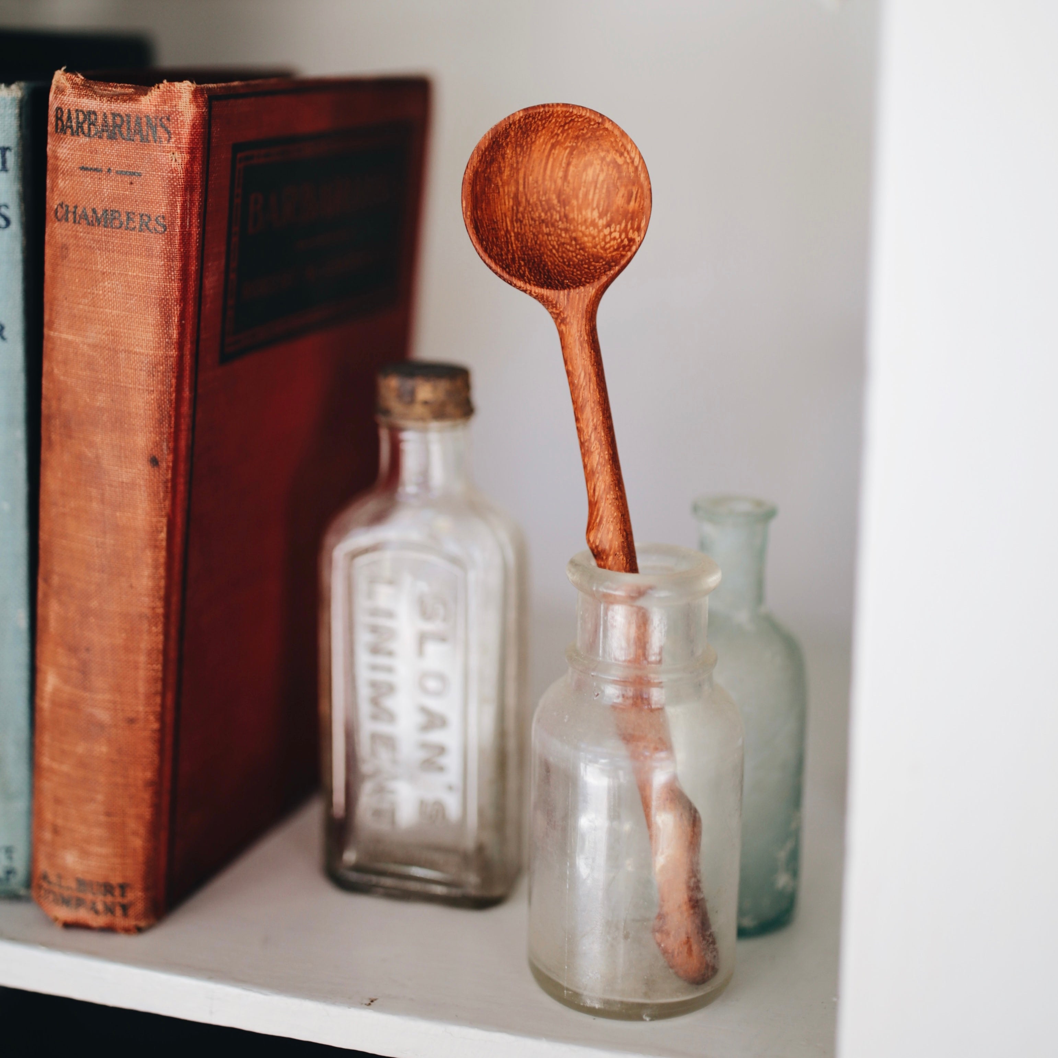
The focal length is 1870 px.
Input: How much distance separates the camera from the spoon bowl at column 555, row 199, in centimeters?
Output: 39.4 cm.
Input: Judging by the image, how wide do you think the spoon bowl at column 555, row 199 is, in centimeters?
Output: 3.9 cm.
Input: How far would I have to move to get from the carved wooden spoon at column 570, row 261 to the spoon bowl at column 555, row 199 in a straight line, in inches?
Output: 0.5 in.
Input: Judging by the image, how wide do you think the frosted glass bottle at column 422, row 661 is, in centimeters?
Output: 4.8 cm.
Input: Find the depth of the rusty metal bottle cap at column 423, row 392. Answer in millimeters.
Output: 442 mm.
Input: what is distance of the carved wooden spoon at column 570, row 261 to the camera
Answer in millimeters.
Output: 396 mm.
